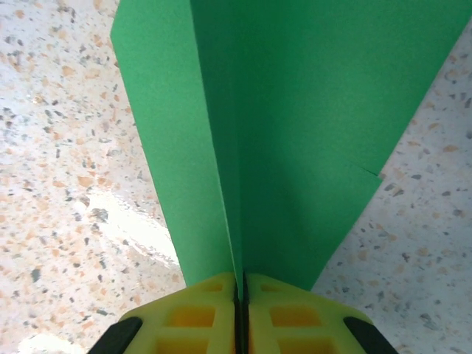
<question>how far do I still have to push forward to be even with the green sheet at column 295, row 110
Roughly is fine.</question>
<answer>Around 2cm.</answer>
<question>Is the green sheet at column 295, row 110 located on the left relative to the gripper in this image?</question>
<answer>No.</answer>
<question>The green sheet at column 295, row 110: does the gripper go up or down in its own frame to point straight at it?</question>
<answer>Up.</answer>
